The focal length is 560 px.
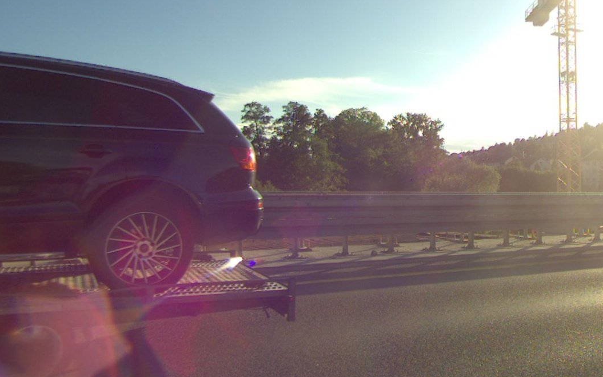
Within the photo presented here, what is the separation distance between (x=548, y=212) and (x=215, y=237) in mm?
9664

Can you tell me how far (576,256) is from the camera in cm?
1025

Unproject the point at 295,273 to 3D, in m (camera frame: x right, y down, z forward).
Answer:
(-0.04, 0.73, 5.15)

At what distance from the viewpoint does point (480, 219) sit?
11572mm

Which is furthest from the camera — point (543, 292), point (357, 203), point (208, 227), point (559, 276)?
point (559, 276)

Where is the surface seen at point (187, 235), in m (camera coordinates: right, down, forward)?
(-0.91, 0.37, 4.83)

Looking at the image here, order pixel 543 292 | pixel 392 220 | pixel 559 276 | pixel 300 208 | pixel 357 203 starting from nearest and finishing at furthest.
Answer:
1. pixel 300 208
2. pixel 357 203
3. pixel 543 292
4. pixel 559 276
5. pixel 392 220

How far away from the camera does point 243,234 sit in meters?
4.86

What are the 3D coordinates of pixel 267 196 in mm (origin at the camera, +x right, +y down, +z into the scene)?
(-279, 69, 5039)

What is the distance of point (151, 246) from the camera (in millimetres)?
4591

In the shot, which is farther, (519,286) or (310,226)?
(519,286)

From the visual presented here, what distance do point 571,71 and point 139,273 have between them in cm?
6948

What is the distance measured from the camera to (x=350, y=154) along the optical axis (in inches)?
214

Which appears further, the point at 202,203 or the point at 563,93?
the point at 563,93

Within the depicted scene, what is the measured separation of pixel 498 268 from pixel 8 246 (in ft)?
23.0

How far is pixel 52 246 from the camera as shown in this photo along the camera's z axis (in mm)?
4409

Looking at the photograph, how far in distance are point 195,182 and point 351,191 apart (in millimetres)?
1451

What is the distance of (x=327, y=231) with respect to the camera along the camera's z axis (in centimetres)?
540

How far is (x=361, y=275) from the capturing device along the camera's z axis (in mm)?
5279

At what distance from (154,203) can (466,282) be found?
15.5 ft

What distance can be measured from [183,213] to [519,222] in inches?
364

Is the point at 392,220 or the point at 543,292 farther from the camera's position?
the point at 392,220

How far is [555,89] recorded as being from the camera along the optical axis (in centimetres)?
6497
